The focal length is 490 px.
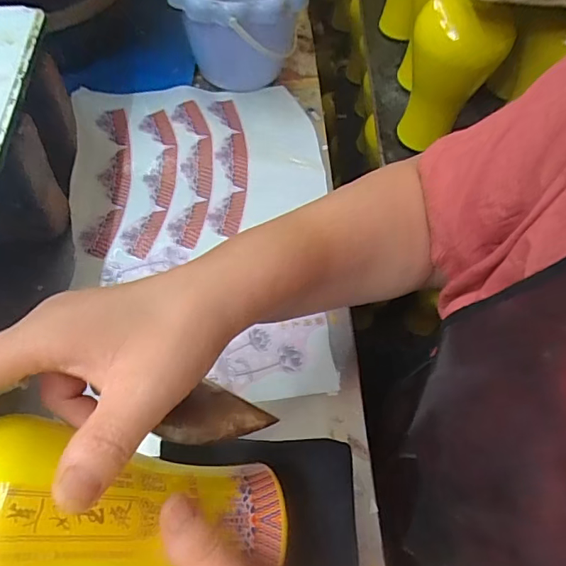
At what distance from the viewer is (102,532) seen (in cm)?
19.9

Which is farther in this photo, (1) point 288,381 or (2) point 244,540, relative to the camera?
(1) point 288,381

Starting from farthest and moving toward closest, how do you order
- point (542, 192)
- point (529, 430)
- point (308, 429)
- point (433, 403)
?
point (308, 429), point (433, 403), point (542, 192), point (529, 430)

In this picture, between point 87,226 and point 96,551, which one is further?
point 87,226

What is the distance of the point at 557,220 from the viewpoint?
0.248 meters

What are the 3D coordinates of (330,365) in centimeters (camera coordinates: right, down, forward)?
(4.0, 7.2, 41.6)

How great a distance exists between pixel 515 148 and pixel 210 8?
37.6 centimetres

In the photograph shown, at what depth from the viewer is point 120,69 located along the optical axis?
0.641 meters

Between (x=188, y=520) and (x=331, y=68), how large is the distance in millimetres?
1229

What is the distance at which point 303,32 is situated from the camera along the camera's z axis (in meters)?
0.708

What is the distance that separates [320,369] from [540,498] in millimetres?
217

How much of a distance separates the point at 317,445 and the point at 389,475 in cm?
9.6

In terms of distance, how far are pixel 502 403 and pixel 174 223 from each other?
14.03 inches

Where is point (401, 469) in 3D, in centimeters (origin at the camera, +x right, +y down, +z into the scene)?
(9.0, 14.4, 36.7)

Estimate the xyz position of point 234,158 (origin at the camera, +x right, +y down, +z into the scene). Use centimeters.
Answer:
(-5.4, -13.3, 54.0)

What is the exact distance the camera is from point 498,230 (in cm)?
30.0

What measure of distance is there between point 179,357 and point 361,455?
23.2 centimetres

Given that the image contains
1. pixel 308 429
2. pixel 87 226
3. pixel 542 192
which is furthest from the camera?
pixel 87 226

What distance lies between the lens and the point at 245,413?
9.16 inches

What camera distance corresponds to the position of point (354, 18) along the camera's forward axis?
1.231 m

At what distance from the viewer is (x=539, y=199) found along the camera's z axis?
10.06 inches

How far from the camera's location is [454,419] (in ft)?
0.911

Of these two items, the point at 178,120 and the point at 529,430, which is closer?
the point at 529,430
